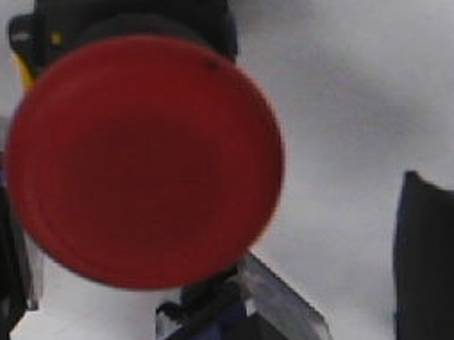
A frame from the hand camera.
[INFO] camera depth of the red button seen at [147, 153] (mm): 118
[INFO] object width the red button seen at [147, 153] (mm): 38
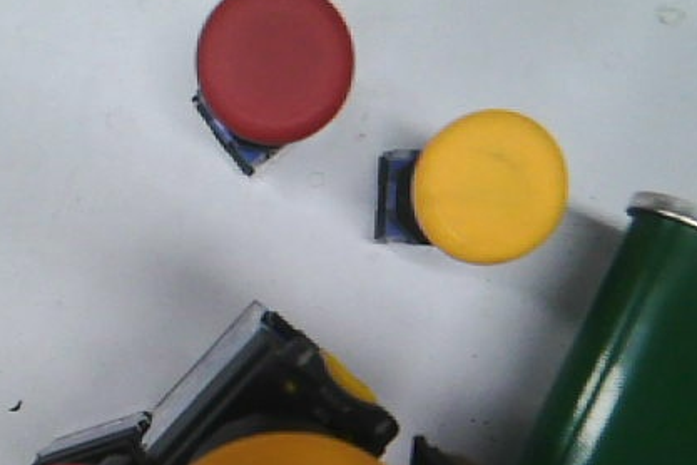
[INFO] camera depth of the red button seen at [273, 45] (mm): 196
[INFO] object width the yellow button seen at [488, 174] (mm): 38
